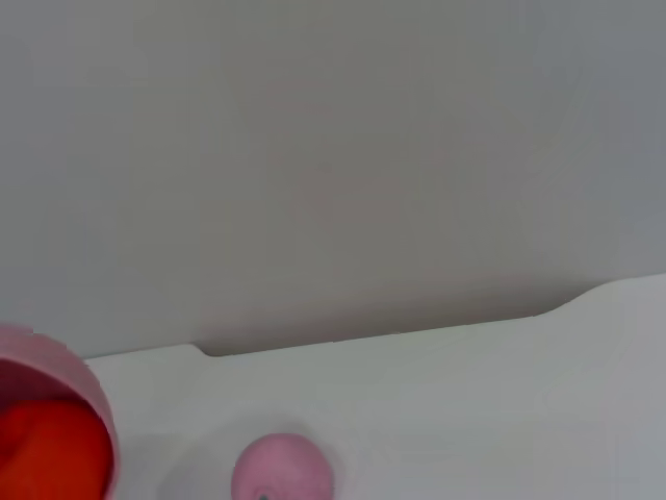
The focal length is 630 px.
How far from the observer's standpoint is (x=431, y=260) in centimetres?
48.5

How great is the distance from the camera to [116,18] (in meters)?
0.410

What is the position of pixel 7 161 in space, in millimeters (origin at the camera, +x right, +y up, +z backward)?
(-279, 75, -534)

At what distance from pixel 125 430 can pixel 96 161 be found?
246 millimetres

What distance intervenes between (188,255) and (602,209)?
13.27 inches

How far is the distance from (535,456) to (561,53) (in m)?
0.235

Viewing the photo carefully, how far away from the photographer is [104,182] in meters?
0.523

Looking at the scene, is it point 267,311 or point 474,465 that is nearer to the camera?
point 474,465

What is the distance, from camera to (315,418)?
487 mm

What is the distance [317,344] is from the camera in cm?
55.7

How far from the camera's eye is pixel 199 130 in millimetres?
456

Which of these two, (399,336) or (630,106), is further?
(399,336)

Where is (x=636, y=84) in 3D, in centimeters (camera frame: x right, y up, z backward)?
(16.6, 9.3, -35.7)

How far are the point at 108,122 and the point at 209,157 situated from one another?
0.081m

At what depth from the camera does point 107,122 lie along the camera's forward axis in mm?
478

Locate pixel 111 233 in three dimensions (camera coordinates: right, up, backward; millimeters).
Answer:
(-202, 16, -562)

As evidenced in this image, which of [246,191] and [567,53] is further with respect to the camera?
[246,191]

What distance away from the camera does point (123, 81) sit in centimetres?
44.6

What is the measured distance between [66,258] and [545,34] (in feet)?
1.533

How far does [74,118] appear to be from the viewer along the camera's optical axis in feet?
1.588

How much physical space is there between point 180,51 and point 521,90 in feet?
0.710
